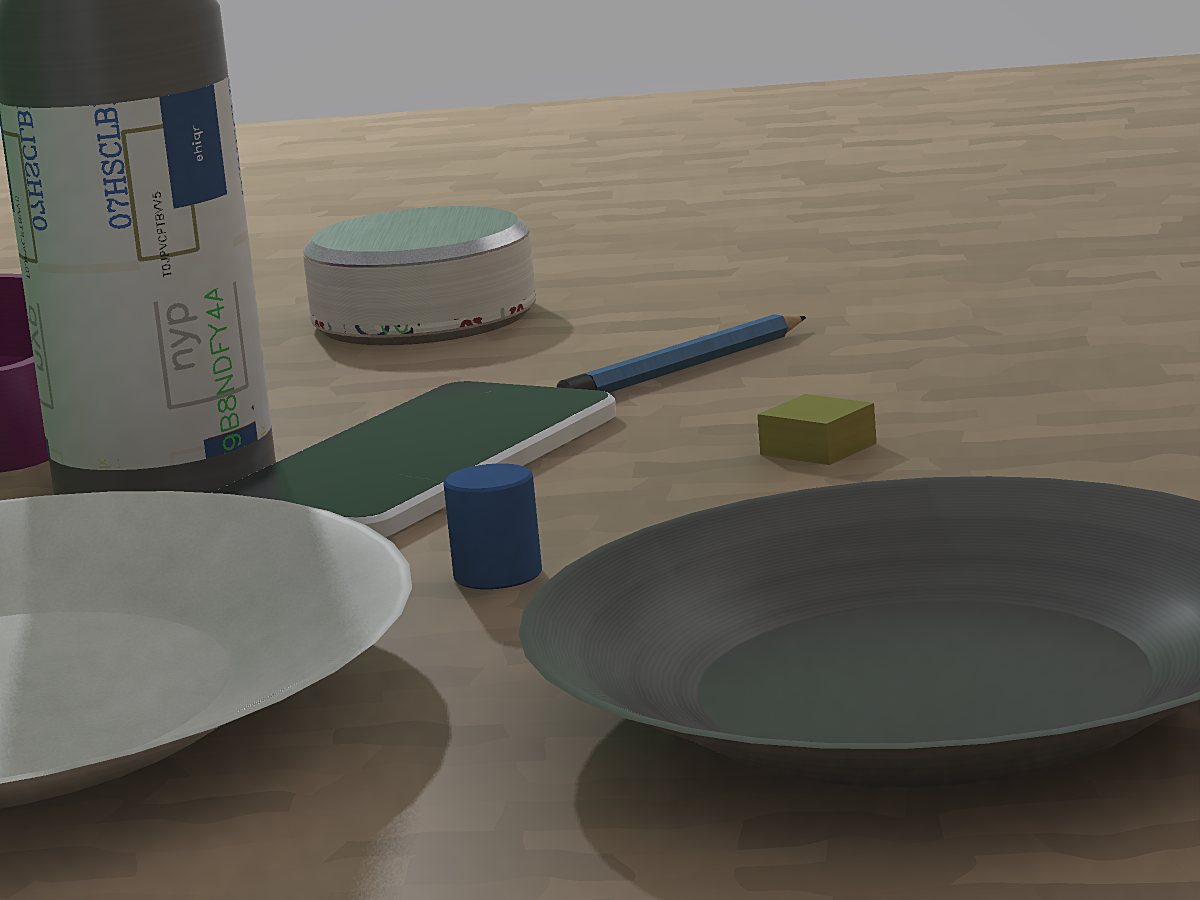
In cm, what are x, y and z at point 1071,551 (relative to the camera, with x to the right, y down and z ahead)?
(11.9, 2.6, 73.8)

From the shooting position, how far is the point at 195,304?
2.864 feet

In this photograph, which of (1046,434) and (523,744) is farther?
(1046,434)

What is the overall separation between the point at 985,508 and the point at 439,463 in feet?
0.64

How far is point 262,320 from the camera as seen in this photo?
112.4 cm

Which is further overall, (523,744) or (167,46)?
(167,46)

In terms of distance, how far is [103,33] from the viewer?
2.770 ft

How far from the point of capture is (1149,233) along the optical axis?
3.724 ft

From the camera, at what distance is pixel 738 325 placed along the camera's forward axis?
1016 millimetres

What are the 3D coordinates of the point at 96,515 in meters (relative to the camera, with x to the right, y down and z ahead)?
(-0.141, 0.018, 0.821)

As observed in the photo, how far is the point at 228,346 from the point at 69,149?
77 millimetres

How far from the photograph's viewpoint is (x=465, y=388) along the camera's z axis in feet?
3.17

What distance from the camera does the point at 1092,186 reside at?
1.23 m

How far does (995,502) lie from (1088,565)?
3.6cm

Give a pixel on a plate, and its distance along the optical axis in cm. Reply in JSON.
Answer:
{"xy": [890, 626], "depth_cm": 72.3}

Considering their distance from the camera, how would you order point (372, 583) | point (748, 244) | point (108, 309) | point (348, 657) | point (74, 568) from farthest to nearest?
point (748, 244), point (108, 309), point (74, 568), point (372, 583), point (348, 657)

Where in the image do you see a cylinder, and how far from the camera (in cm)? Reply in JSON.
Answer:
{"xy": [493, 526], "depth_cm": 78.4}

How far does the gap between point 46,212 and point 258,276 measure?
33.9 cm

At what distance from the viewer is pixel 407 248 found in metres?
1.06
